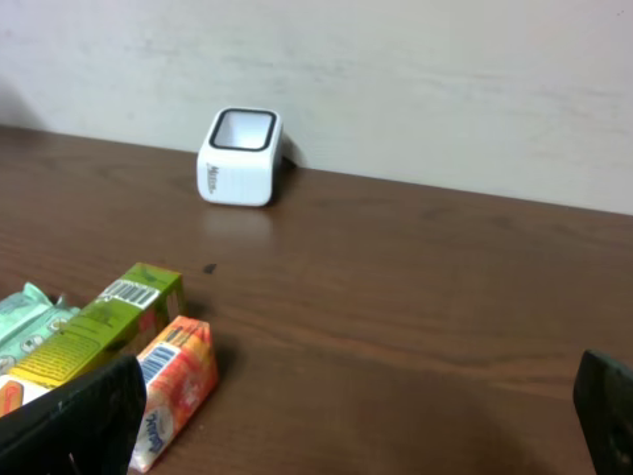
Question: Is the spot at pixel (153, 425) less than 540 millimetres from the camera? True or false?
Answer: True.

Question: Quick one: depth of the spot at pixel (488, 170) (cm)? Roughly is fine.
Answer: Roughly 56 centimetres.

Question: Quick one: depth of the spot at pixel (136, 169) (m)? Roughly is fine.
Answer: Around 0.60 metres.

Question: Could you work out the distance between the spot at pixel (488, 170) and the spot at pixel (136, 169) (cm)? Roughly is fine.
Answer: Best guess: 48 centimetres.

